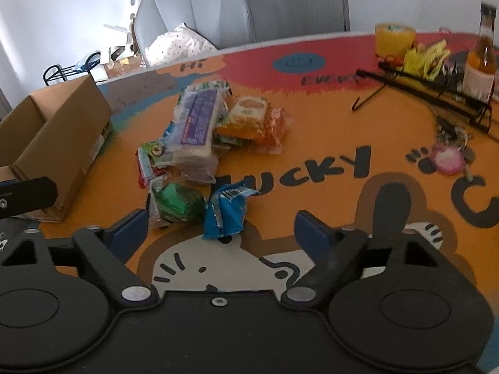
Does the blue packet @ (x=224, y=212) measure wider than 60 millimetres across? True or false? false
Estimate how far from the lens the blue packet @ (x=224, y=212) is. about 23.3 centimetres
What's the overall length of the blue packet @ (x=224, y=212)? about 5.7 centimetres
